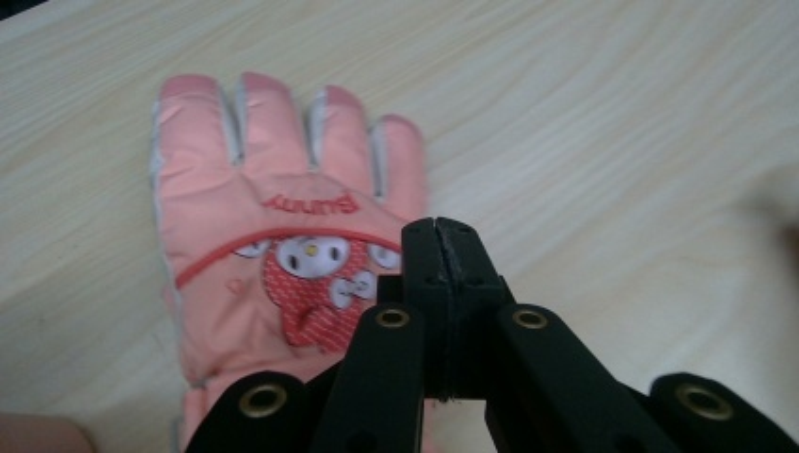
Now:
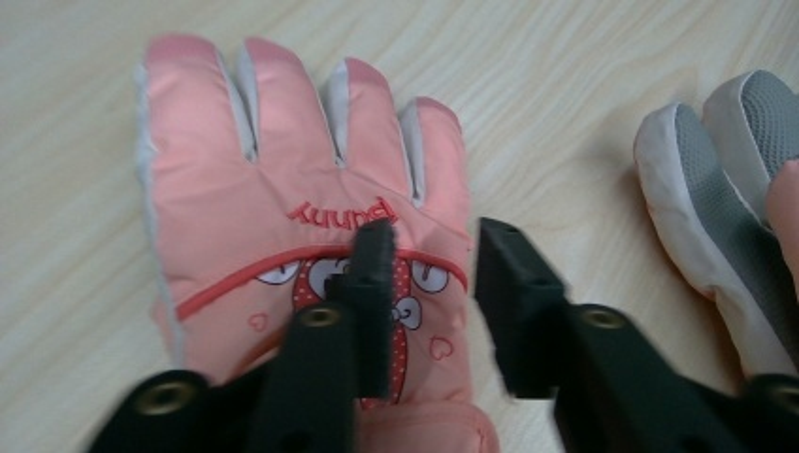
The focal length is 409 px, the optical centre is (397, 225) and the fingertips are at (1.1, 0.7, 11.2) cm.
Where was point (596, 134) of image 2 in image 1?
[759, 188]
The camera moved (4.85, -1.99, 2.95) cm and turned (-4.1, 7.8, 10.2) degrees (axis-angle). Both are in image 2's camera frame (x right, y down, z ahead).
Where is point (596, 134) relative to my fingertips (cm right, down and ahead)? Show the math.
Same point in image 1: (759, 188)
Lens distortion: small
Without the rotation = (759, 188) rotated by (4.1, -7.8, -10.2) degrees = (661, 110)
Disparity in x = 661 - 596 = 65 px
Pixels from centre = 661 - 397 = 264 px
Depth = (focal length * move right - pixels from centre * move ahead) / disparity = (409 * 4.85 - 264 * 2.95) / 65 = (1983.65 - 778.8) / 65 = 1204.85 / 65 = 18.5 cm
Right of the camera = (x - centre x) * depth / focal length = (596 - 397) * 18.5 / 409 = 9.0 cm
Down from the camera = (y - centre y) * depth / focal length = (134 - 225) * 18.5 / 409 = -4.1 cm
Offset = (right, down, depth) - fingertips = (9.0, -4.1, 18.5) - (1.1, 0.7, 11.2) = (7.9, -4.8, 7.3) cm
Between the fingers? no
